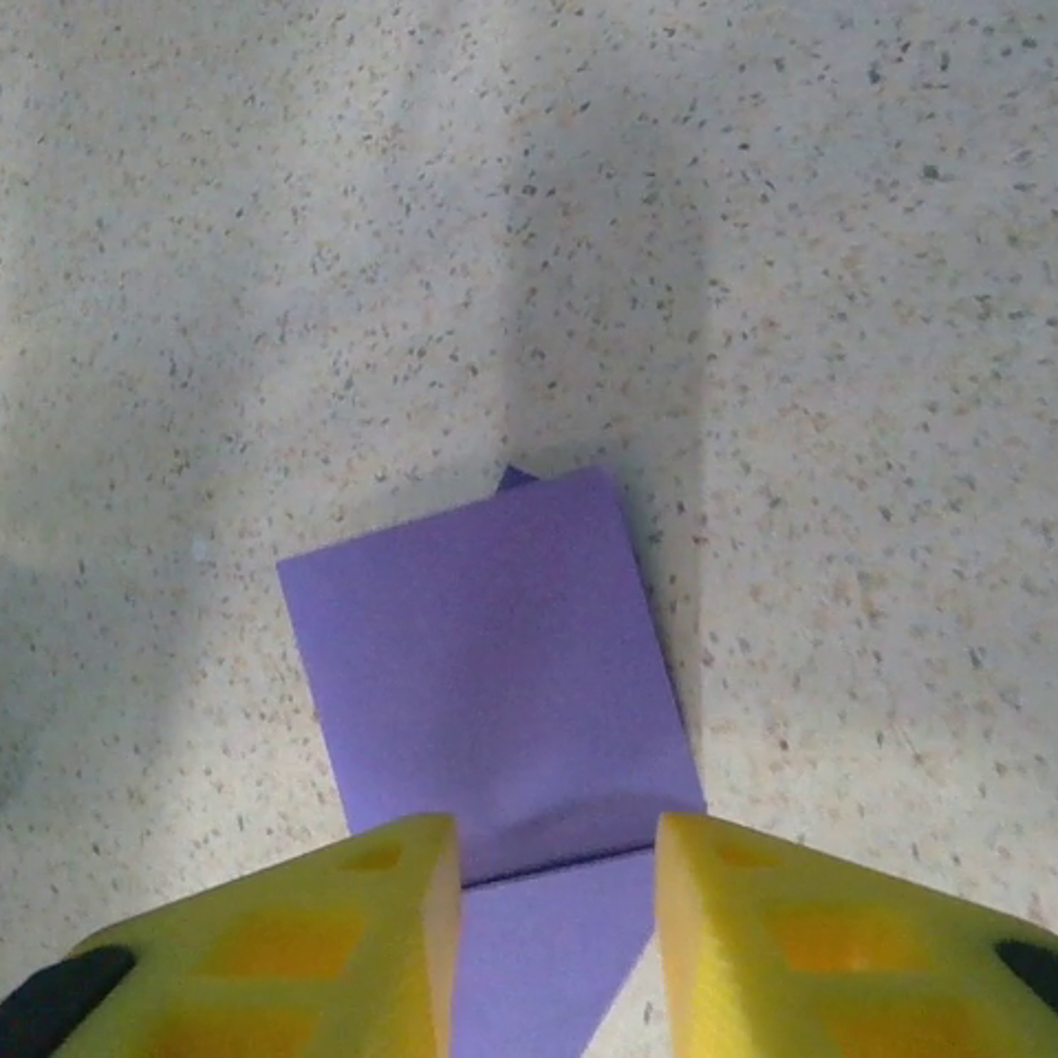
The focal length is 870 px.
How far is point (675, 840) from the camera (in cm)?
8.3
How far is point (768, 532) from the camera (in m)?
0.216
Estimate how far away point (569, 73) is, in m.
0.257
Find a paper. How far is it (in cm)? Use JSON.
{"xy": [479, 644], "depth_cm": 22.8}
